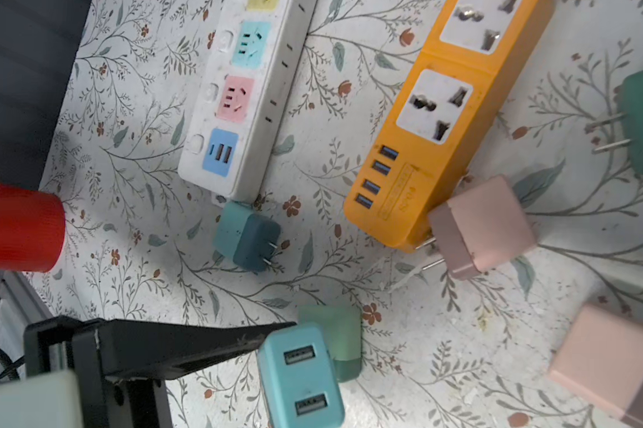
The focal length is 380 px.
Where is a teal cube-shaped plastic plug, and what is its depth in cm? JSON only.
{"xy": [305, 405], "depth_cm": 14.4}
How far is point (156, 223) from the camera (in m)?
0.400
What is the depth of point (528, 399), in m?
0.207
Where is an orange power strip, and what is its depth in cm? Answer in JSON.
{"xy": [498, 9], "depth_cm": 20.2}
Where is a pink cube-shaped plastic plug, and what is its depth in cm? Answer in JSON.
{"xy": [624, 366], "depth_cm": 16.5}
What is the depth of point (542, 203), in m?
0.211
